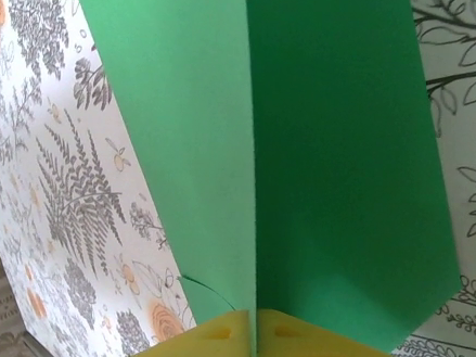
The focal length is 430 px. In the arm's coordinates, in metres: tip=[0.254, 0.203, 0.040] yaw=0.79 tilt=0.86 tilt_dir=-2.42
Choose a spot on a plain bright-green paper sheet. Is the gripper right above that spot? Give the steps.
Plain bright-green paper sheet: at (293, 212)
Going straight down, the gripper lands at: (335, 275)
Error right in the picture ~ 0.003 m
Error up in the picture ~ 0.027 m
Picture right, in the arm's axes = (cos(yaw), sin(yaw)) = (cos(0.79), sin(0.79)) = (0.704, 0.710)
Picture up, in the arm's axes = (-sin(yaw), cos(yaw)) = (-0.710, 0.704)
Move = error right * picture right + error up * picture up = 0.003 * (0.704, 0.710) + 0.027 * (-0.710, 0.704) = (-0.017, 0.021) m
Goal = tip + move = (0.254, 0.203) + (-0.017, 0.021) = (0.237, 0.224) m
Distance to move = sqrt((-0.017)**2 + 0.021**2) = 0.027 m
Lined up (within 0.02 m)? 0.027 >= 0.02, so no
